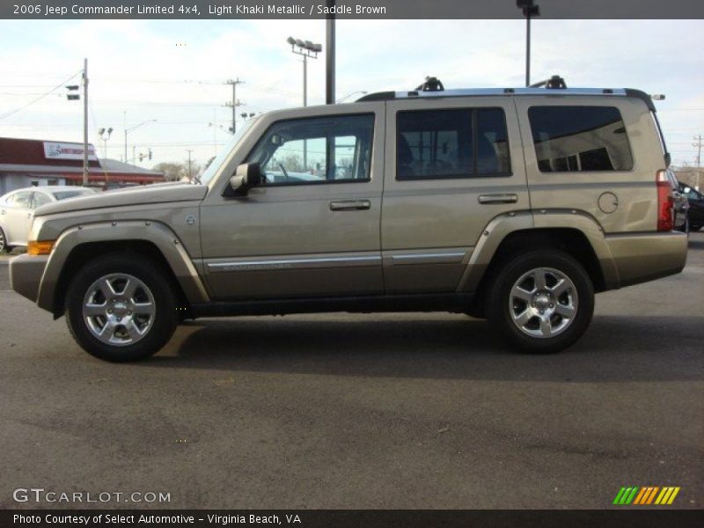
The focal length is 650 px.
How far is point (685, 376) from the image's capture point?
16.1 ft

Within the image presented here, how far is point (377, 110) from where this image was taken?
5.36 m

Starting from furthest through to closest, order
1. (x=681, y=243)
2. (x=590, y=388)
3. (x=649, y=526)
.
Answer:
(x=681, y=243)
(x=590, y=388)
(x=649, y=526)

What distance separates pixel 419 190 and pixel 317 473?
2629 millimetres

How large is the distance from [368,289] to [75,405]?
2334mm

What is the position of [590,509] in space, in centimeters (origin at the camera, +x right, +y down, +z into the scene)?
(110, 113, 299)

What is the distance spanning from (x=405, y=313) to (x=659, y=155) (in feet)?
10.5

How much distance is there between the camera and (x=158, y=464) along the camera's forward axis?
11.4 feet

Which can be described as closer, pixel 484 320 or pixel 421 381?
pixel 421 381

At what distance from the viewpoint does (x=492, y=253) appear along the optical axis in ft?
17.4

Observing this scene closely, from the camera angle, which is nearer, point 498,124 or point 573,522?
point 573,522

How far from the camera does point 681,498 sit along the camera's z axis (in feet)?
10.1

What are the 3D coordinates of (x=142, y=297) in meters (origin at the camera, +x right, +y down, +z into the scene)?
(-1.71, 0.27, 5.29)

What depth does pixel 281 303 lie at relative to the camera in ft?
17.4

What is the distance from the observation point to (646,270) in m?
5.48

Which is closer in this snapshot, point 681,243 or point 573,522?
point 573,522

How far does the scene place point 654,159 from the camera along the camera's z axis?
5.45 m

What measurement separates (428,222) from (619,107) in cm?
191

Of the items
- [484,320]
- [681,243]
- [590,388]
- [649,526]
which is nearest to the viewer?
[649,526]

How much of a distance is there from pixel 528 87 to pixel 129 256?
11.9ft

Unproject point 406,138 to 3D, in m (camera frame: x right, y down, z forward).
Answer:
(0.44, -1.03, 5.34)

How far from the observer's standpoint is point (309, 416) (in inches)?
164

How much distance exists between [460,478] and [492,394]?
51.8 inches
